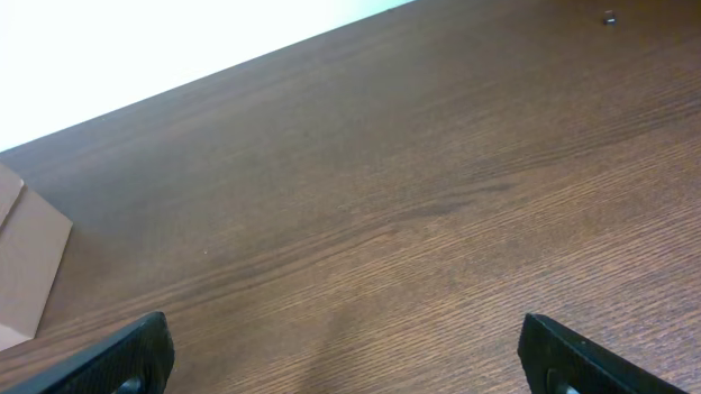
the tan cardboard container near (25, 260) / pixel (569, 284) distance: 0.418 m.
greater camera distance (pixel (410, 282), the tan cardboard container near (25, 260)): The tan cardboard container near (25, 260).
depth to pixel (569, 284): 0.226 m.
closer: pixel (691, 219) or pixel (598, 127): Pixel (691, 219).
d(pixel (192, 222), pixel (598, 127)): 0.372 m.
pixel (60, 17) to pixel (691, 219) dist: 0.687 m.
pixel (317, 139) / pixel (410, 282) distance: 0.198 m.
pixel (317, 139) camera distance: 0.389 m.
